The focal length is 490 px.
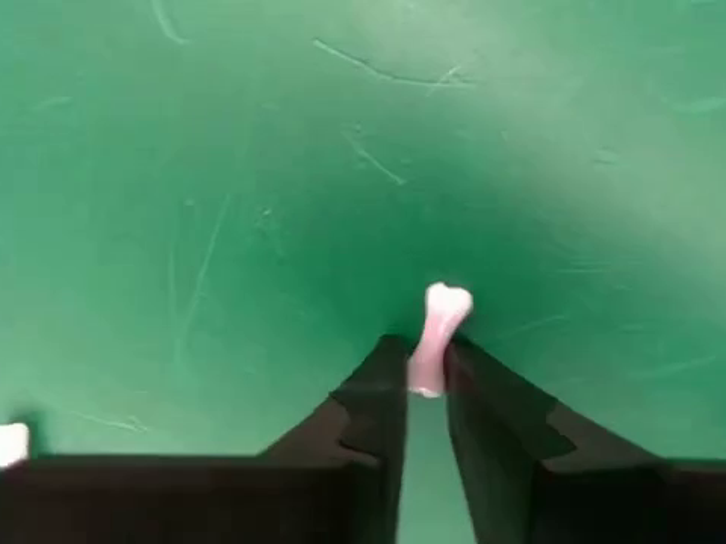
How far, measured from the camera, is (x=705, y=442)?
0.338 ft

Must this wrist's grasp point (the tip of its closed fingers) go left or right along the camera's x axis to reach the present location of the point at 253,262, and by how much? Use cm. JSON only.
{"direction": "left", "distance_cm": 3.7}

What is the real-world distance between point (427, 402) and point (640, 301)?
49mm

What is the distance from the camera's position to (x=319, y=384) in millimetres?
109

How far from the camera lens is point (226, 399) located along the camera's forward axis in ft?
0.37

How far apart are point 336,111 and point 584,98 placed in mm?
46

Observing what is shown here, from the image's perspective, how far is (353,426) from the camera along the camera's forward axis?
6.5 cm

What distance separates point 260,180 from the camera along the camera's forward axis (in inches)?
3.90

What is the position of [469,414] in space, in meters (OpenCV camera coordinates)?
(0.018, 0.024, 0.083)

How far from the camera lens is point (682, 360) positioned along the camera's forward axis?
99 millimetres

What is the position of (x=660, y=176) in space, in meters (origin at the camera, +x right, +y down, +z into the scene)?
(0.056, -0.018, 0.091)

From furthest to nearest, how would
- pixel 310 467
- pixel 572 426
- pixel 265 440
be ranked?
pixel 265 440
pixel 572 426
pixel 310 467

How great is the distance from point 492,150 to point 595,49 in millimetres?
25

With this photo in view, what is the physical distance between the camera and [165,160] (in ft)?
0.33

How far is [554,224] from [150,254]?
0.08m

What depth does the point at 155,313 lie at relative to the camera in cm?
10.9

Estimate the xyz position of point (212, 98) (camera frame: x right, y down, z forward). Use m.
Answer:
(-0.029, -0.034, 0.096)

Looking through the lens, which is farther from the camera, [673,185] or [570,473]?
[673,185]

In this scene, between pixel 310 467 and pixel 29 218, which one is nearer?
pixel 310 467

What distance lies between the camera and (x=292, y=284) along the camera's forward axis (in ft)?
0.34

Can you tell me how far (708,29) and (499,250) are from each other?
0.05 metres

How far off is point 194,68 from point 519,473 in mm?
90

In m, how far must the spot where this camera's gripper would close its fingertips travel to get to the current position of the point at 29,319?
0.09

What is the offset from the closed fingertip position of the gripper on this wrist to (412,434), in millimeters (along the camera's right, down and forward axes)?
(-4, 18, 1)

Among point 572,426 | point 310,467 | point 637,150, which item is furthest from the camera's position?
point 637,150

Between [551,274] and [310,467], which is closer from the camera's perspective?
[310,467]
